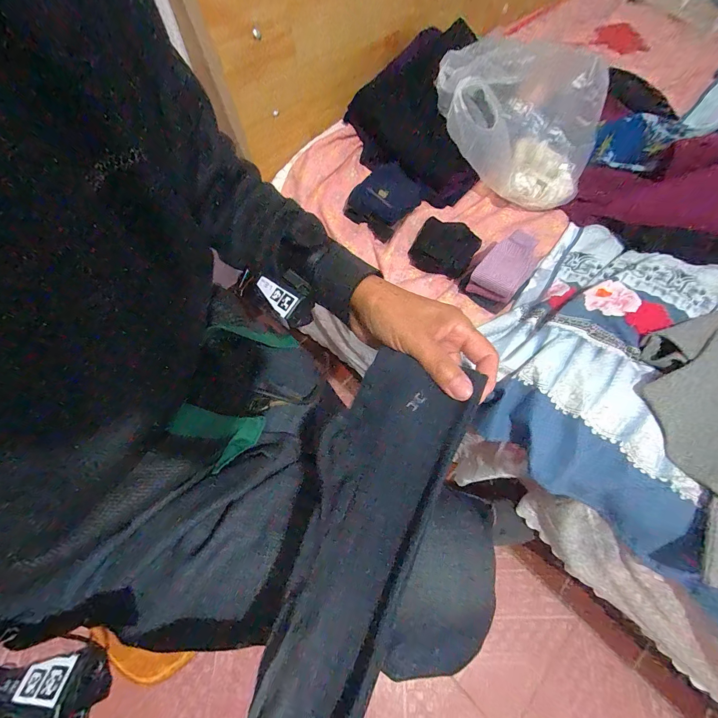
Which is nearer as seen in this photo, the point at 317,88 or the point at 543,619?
the point at 317,88

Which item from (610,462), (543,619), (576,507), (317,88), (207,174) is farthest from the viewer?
(543,619)

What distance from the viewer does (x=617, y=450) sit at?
50.8 cm

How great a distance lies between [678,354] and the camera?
1.680 feet

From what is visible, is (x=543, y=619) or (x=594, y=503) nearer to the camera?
(x=594, y=503)

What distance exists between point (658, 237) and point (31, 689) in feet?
3.43

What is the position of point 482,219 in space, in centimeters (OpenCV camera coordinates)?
(26.2, -29.7, 72.6)

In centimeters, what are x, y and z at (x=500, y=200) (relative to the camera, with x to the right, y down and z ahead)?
(30.0, -33.7, 72.3)

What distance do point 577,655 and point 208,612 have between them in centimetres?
90.9

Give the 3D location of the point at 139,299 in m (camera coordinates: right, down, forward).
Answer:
(-0.217, -0.058, 0.337)

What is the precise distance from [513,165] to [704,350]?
46.6 cm

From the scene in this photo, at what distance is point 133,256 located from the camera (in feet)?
1.06

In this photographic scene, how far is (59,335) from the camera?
30.9 cm

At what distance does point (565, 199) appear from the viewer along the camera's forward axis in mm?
702

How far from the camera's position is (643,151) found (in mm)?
711

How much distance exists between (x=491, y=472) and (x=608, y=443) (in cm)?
22.6

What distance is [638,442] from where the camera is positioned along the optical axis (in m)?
0.50

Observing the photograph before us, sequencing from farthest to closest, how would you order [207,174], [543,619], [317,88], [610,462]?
[543,619], [317,88], [610,462], [207,174]

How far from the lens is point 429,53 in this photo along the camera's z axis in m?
0.62

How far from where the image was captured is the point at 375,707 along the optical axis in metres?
0.75

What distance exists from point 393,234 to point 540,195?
32.1cm

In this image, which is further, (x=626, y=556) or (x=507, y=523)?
(x=507, y=523)

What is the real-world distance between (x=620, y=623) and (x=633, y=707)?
153mm
